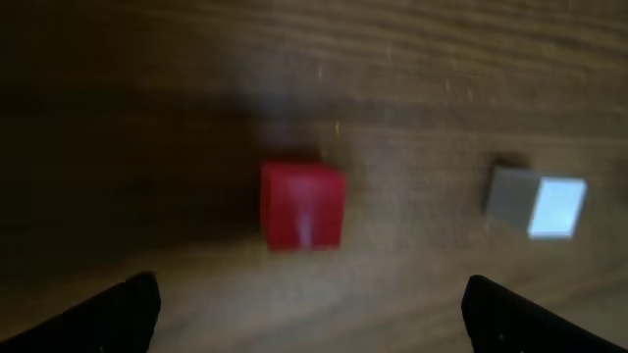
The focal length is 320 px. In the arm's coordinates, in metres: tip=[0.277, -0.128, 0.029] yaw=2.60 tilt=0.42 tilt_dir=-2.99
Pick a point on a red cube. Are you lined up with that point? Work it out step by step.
Red cube: pixel (301, 205)
Going straight down, the gripper lands at: (281, 240)
Offset right in the image ≈ 0.002 m
Offset up in the image ≈ 0.023 m
Image right, in the arm's axes = (cos(yaw), sin(yaw)) = (cos(2.60), sin(2.60)) = (-0.857, 0.516)
Image up, in the arm's axes = (-sin(yaw), cos(yaw)) = (-0.516, -0.857)
Move = offset right * image right + offset up * image up = 0.002 * (-0.857, 0.516) + 0.023 * (-0.516, -0.857) = (-0.014, -0.019) m
Goal = tip + move = (0.277, -0.128) + (-0.014, -0.019) = (0.263, -0.147) m
Length of the move = sqrt((-0.014)^2 + (-0.019)^2) = 0.024 m
Lined up (within 0.02 m)? 0.024 >= 0.02, so no
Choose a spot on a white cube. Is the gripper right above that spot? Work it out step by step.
White cube: pixel (538, 200)
Going straight down, the gripper lands at: (281, 240)
Offset right in the image ≈ 0.106 m
Offset up in the image ≈ 0.017 m
Image right, in the arm's axes = (cos(yaw), sin(yaw)) = (cos(2.60), sin(2.60)) = (-0.857, 0.516)
Image up, in the arm's axes = (-sin(yaw), cos(yaw)) = (-0.516, -0.857)
Move = offset right * image right + offset up * image up = 0.106 * (-0.857, 0.516) + 0.017 * (-0.516, -0.857) = (-0.100, 0.040) m
Goal = tip + move = (0.277, -0.128) + (-0.100, 0.040) = (0.177, -0.088) m
Length of the move = sqrt((-0.100)^2 + 0.040^2) = 0.108 m
Lined up (within 0.02 m)? 0.108 >= 0.02, so no
